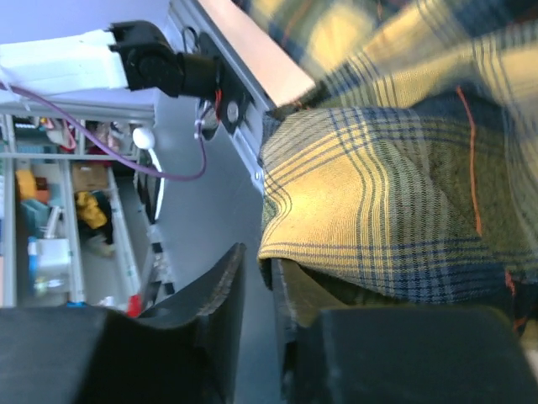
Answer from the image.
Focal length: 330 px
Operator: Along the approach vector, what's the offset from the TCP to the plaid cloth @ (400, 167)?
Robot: around 2.3 centimeters
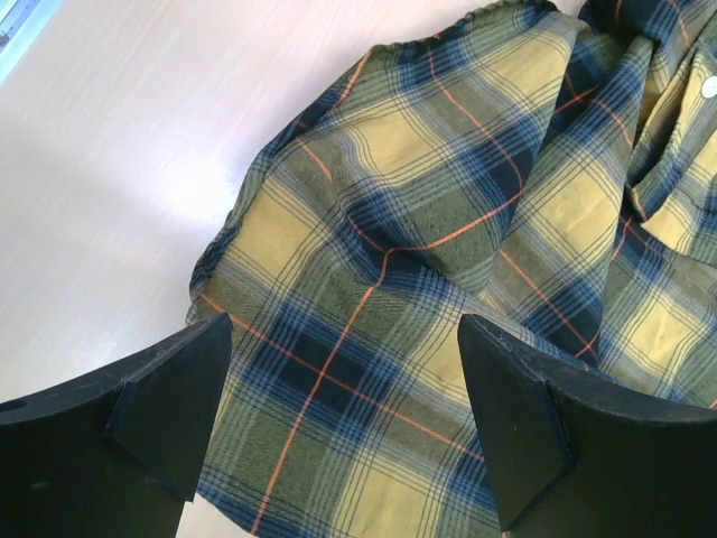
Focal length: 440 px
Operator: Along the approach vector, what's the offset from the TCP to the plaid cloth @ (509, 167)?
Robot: around 12.4 centimeters
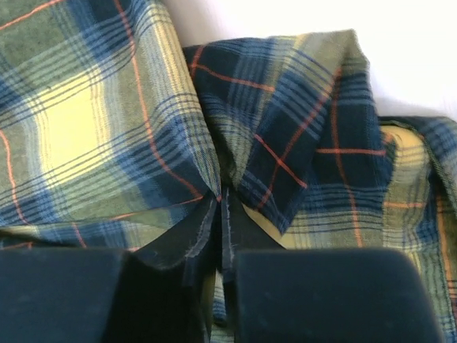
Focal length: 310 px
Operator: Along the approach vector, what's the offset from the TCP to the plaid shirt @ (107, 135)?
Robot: around 4.8 centimeters
